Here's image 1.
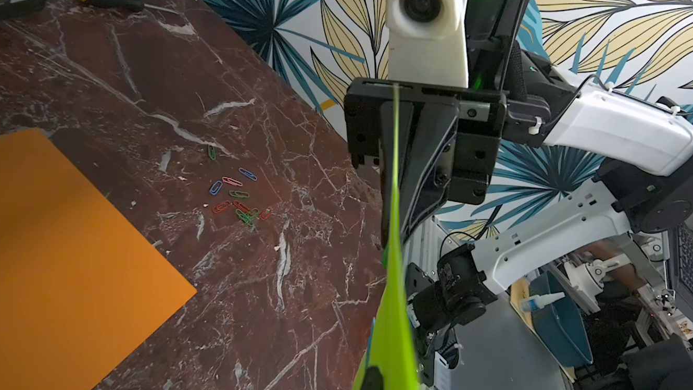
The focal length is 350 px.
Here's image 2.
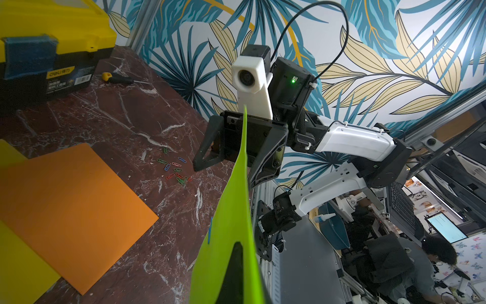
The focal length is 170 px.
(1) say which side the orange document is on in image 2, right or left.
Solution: left
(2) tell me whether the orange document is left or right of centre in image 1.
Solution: left
